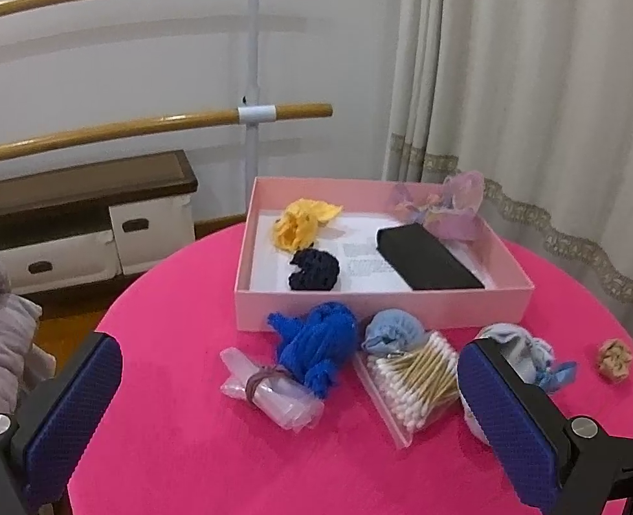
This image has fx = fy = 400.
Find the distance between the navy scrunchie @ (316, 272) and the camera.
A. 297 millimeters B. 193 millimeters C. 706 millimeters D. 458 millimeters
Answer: D
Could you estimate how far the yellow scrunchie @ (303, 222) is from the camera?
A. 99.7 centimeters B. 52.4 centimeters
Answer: B
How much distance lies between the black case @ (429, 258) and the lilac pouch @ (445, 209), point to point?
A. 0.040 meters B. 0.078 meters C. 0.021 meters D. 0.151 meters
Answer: B
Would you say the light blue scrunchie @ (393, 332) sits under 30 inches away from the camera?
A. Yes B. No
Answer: A
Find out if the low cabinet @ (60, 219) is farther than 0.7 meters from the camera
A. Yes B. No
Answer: A
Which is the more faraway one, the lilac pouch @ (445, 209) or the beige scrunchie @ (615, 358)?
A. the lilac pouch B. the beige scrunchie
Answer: A
